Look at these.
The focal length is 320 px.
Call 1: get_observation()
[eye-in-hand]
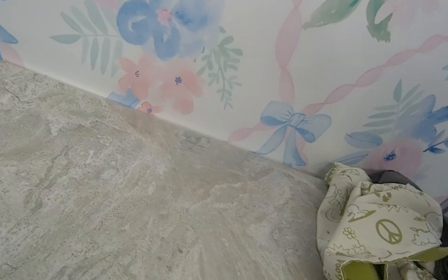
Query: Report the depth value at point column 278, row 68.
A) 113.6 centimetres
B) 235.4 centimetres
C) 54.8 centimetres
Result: C
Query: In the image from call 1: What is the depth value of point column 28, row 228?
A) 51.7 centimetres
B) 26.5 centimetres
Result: B
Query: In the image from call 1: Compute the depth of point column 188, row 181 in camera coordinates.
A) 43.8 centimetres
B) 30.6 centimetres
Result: A
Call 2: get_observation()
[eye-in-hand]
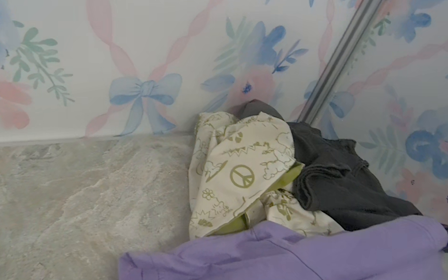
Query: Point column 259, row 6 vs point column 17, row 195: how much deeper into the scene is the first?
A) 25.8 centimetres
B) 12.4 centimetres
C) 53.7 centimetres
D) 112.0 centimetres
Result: A
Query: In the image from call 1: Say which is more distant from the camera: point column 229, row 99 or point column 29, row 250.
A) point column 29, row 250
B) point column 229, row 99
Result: B
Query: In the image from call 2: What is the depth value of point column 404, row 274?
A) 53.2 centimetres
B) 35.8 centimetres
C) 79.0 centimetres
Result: B
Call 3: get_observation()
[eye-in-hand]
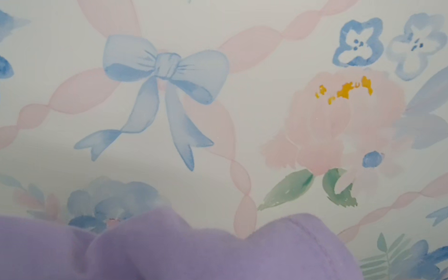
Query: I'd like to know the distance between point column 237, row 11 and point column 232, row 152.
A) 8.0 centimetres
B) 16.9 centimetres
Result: B
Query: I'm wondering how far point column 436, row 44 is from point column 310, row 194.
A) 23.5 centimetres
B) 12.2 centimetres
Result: A
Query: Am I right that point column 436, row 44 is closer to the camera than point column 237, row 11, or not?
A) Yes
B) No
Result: B
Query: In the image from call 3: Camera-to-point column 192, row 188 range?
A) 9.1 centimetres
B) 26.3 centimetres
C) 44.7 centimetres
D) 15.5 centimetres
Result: C
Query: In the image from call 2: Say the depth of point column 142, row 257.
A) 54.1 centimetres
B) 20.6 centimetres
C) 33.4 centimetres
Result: C
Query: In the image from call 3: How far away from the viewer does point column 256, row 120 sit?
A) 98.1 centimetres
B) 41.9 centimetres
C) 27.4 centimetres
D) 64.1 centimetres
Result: B
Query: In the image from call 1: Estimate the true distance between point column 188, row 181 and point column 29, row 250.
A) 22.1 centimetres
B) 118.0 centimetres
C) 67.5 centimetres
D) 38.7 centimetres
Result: A
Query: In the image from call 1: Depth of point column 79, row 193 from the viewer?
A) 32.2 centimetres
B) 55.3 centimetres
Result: A
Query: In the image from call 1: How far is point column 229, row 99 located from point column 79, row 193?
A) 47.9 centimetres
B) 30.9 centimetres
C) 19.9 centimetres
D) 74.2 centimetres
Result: B
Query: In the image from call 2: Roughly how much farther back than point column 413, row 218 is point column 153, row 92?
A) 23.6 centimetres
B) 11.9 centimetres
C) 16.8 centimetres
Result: C
